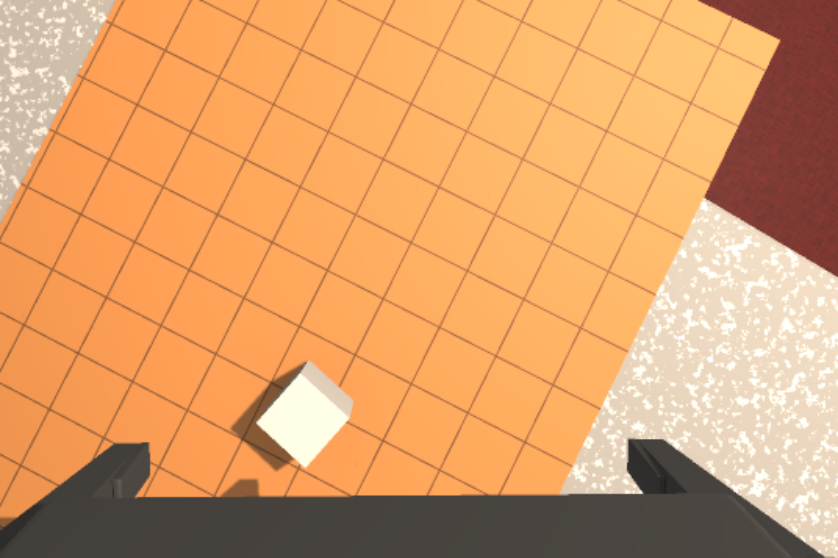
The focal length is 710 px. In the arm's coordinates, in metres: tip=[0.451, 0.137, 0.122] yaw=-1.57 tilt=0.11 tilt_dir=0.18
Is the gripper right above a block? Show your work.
Block: at (307, 413)
Spot straight below the gripper: (394, 317)
Gap right in the picture ≈ -0.043 m
Gap up in the picture ≈ -0.041 m
Picture right, in the arm's axes = (cos(yaw), sin(yaw)) = (cos(-1.57), sin(-1.57)) = (0.001, -1.000)
Picture up, in the arm's axes = (-sin(yaw), cos(yaw)) = (1.000, 0.001)
Move = gap right · picture right + gap up · picture up = -0.043 · (0.001, -1.000) + (-0.041) · (1.000, 0.001) = (-0.041, 0.043) m
Target = tip + move = (0.451, 0.137) + (-0.041, 0.043) = (0.410, 0.180) m
Distance to move = √((-0.041)² + 0.043²) = 0.059 m
Lined up (within 0.02 m)? 0.059 ≥ 0.02, so no
